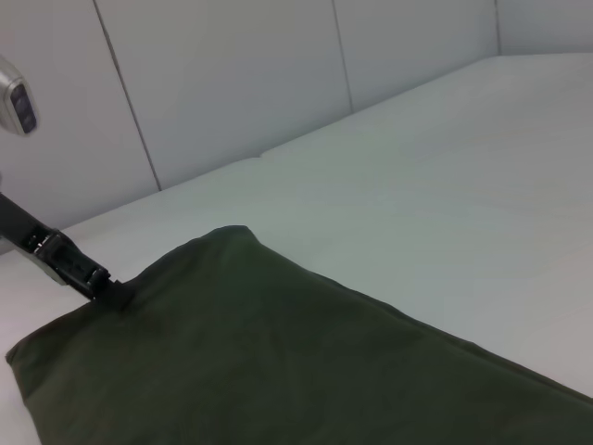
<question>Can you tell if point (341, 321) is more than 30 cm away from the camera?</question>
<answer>Yep.</answer>
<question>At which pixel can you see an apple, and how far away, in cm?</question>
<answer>This image doesn't seem to have an apple in it.</answer>
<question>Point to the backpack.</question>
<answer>I can't tell, because I don't see any backpack.</answer>
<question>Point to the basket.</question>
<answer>I can't tell, because I don't see any basket.</answer>
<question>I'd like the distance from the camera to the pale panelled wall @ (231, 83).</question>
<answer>88.5 cm.</answer>
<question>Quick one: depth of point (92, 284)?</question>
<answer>48.3 cm.</answer>
